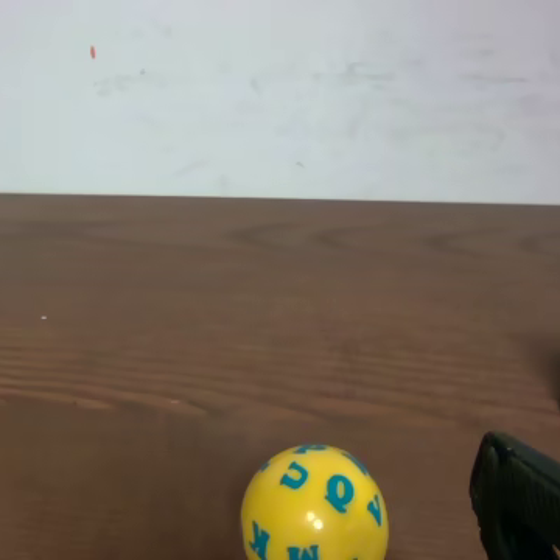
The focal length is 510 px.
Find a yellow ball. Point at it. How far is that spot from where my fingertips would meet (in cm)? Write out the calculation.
Where the fingertips would meet: at (219, 460), depth: about 9.5 cm
Yellow ball: at (311, 504), depth: about 20.3 cm
Ahead = object depth - fingertip depth = 20.3 - 9.5 = 10.8 cm
Right of the fingertips: about 3.6 cm
Down from the fingertips: about 5.6 cm
Distance = sqrt(ahead^2 + right^2 + down^2) = sqrt(10.8^2 + 3.6^2 + 5.6^2) = 12.7 cm
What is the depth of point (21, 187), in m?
0.64
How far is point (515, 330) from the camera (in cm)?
39.4
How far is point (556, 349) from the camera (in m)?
0.38
